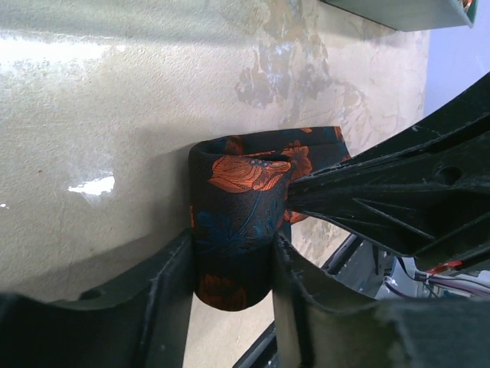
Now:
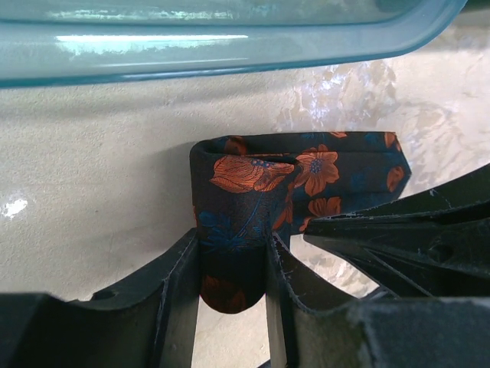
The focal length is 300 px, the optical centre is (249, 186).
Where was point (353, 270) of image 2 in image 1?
[307, 244]
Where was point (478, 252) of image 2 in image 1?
moved
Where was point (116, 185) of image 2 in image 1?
[68, 135]
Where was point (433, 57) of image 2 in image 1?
[350, 42]
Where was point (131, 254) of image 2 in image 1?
[90, 233]
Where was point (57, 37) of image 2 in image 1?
out of view
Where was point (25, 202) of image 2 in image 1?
out of view
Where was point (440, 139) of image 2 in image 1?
[359, 118]
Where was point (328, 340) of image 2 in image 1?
on the gripper
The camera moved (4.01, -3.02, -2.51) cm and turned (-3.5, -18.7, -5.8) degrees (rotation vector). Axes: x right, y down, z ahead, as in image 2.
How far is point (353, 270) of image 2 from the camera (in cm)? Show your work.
Match in image 1: (307, 244)
Lens distortion: small
Corrected for the turn = (307, 244) rotated by (3.5, 18.7, 5.8) degrees = (412, 243)
Disparity in x = 412 - 353 = 59 px
Pixels from centre = 412 - 249 = 163 px
Depth = (focal length * move right - pixels from centre * move ahead) / disparity = (300 * 4.01 - 163 * (-2.51)) / 59 = (1203 - (-409.13)) / 59 = 1612.13 / 59 = 27.3 cm
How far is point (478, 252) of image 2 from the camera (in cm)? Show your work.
Match in image 1: it moved, so can't triangulate
Depth by eye ≈ 11.1 cm
